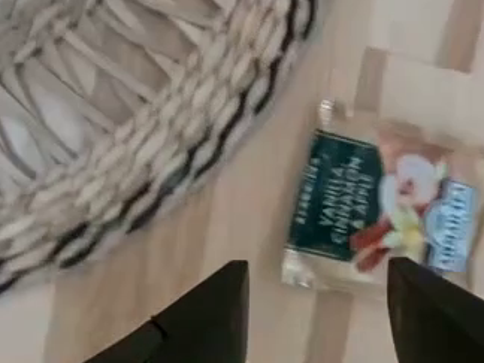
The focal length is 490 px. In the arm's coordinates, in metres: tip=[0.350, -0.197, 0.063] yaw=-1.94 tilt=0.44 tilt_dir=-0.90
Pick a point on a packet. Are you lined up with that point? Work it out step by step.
Packet: pixel (396, 196)
Where the gripper would land: (262, 257)
Error right in the image ≈ 0.051 m
Error up in the image ≈ 0.023 m
Image right, in the arm's axes = (cos(yaw), sin(yaw)) = (cos(-1.94), sin(-1.94)) = (-0.361, -0.933)
Image up, in the arm's axes = (-sin(yaw), cos(yaw)) = (0.933, -0.361)
Move = error right · image right + error up · image up = 0.051 · (-0.361, -0.933) + 0.023 · (0.933, -0.361) = (0.003, -0.056) m
Goal = tip + move = (0.350, -0.197) + (0.003, -0.056) = (0.353, -0.253) m
Length of the move = √(0.003² + (-0.056)²) = 0.056 m
Lined up (within 0.02 m)? 0.056 ≥ 0.02, so no
